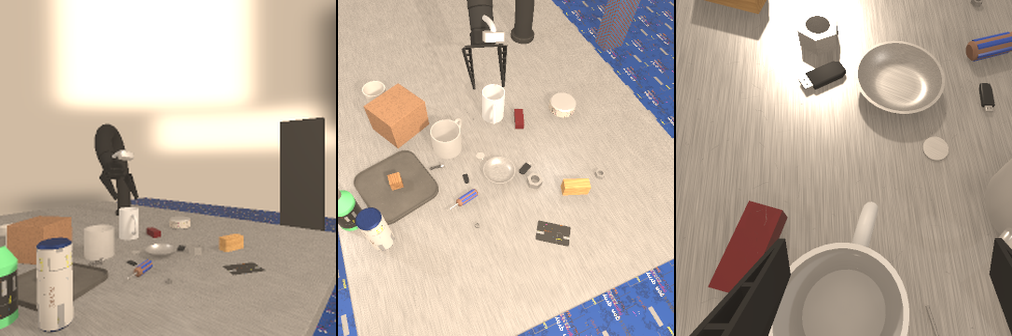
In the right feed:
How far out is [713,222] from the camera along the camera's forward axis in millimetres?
280

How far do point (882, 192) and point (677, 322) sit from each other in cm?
17.9

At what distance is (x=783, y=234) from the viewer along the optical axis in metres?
0.273

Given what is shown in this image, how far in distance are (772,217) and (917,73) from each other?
20.5 centimetres

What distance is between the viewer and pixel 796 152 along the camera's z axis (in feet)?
0.995

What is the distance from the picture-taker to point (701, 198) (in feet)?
0.947

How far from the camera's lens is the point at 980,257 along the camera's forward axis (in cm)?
25.8

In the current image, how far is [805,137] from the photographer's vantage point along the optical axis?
1.015 feet

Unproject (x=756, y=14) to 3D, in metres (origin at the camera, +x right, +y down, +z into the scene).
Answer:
(-0.094, -0.169, 0.373)

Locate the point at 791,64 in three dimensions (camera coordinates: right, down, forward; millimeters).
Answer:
(-53, -107, 345)

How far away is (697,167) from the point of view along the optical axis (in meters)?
0.300

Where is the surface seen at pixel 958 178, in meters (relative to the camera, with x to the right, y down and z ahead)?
(0.107, 0.010, 0.288)

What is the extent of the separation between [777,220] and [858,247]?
10.5cm

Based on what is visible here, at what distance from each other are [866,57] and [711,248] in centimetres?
22.2

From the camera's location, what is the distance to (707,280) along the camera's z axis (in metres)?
0.262

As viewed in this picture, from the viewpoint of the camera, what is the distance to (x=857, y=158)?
299 mm
